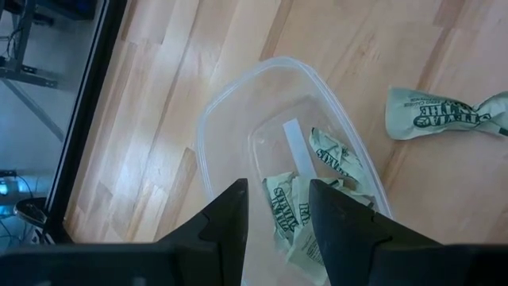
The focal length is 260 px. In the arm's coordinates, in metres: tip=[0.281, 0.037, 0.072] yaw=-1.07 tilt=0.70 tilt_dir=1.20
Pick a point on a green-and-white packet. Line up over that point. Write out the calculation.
Green-and-white packet: pixel (422, 114)
Where the gripper would land: (323, 190)
Offset right in the image: about 0.060 m
Offset up in the image: about 0.040 m
Image right, in the arm's axes = (cos(yaw), sin(yaw)) = (cos(-1.07), sin(-1.07)) = (0.480, -0.877)
Image up, in the arm's axes = (-sin(yaw), cos(yaw)) = (0.877, 0.480)
Move = offset right * image right + offset up * image up = 0.060 * (0.480, -0.877) + 0.040 * (0.877, 0.480) = (0.064, -0.033) m
New position = tip + move = (0.281, 0.037) + (0.064, -0.033) = (0.345, 0.004) m
Length of the move = sqrt(0.064^2 + (-0.033)^2) = 0.072 m
Lined up before the move (within 0.02 m)? 0.072 >= 0.02, so no
